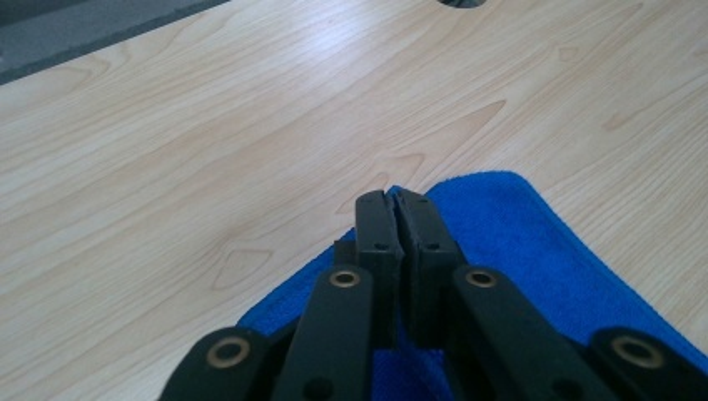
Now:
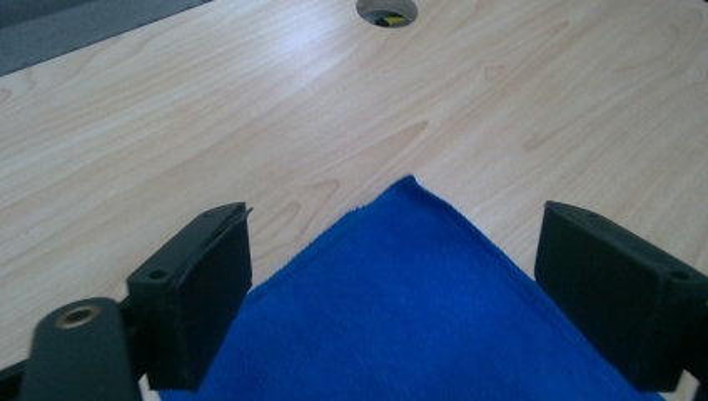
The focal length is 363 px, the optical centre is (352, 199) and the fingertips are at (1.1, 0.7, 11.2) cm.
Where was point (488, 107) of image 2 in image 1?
[565, 87]
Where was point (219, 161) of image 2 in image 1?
[308, 132]
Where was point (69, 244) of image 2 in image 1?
[176, 204]
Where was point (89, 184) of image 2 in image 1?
[189, 150]
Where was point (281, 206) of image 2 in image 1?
[371, 176]
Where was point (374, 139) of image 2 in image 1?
[456, 115]
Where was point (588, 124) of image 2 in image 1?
[669, 106]
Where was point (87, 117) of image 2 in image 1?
[181, 88]
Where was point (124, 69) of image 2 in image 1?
[210, 43]
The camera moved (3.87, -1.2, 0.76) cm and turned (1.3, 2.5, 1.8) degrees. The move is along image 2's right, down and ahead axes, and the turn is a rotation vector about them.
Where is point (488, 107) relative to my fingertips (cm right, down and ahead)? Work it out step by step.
Match in image 1: (565, 87)
Lens distortion: small
Corrected for the turn = (565, 87) rotated by (-1.3, -2.5, -1.8) degrees = (540, 92)
Shift in x = 540 - 488 = 52 px
Pixels from centre = 540 - 352 = 188 px
Depth = (focal length · move right - pixels from centre · move ahead) / shift = (363 · 3.87 - 188 · 0.76) / 52 = (1404.81 - 142.88) / 52 = 1261.93 / 52 = 24.3 cm
Right of the camera = (x - centre x) · depth / focal length = (488 - 352) · 24.3 / 363 = 9.1 cm
Down from the camera = (y - centre y) · depth / focal length = (107 - 199) · 24.3 / 363 = -6.2 cm
From the fingertips = (right, down, depth) - fingertips = (9.1, -6.2, 24.3) - (1.1, 0.7, 11.2) = (8.0, -6.9, 13.1) cm
Would closing now pinch that exact spot? no
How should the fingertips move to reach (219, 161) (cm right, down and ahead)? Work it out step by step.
Match in image 1: (308, 132)
Lens distortion: small
Corrected for the turn = (308, 132) rotated by (-1.3, -2.5, -1.8) degrees = (290, 142)
Shift in x = 290 - 219 = 71 px
Pixels from centre = 290 - 352 = -62 px
Depth = (focal length · move right - pixels from centre · move ahead) / shift = (363 · 3.87 - (-62) · 0.76) / 71 = (1404.81 - (-47.12)) / 71 = 1451.93 / 71 = 20.4 cm
Right of the camera = (x - centre x) · depth / focal length = (219 - 352) · 20.4 / 363 = -7.5 cm
Down from the camera = (y - centre y) · depth / focal length = (161 - 199) · 20.4 / 363 = -2.1 cm
From the fingertips = (right, down, depth) - fingertips = (-7.5, -2.1, 20.4) - (1.1, 0.7, 11.2) = (-8.6, -2.8, 9.2) cm
Would closing now pinch that exact spot? no
